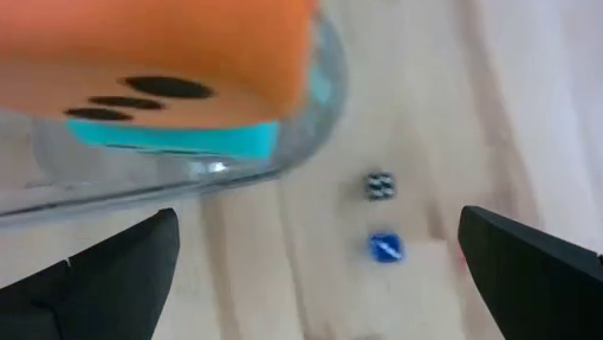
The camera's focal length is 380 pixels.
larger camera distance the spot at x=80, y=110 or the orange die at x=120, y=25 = spot at x=80, y=110
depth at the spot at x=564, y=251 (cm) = 7.8
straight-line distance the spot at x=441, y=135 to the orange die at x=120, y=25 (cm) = 19.5
